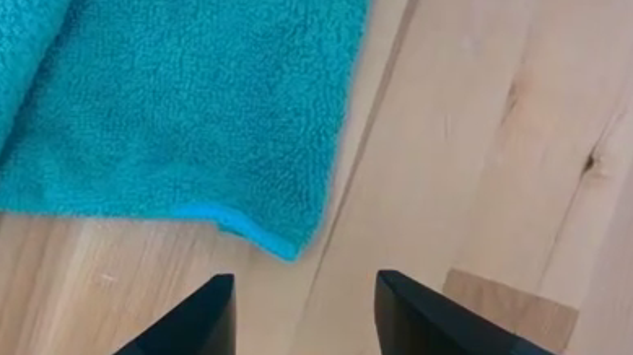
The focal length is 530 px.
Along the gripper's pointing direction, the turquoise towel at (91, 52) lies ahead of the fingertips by 10.6cm.
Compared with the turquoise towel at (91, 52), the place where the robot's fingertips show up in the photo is lower.
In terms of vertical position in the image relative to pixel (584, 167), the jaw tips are further down.
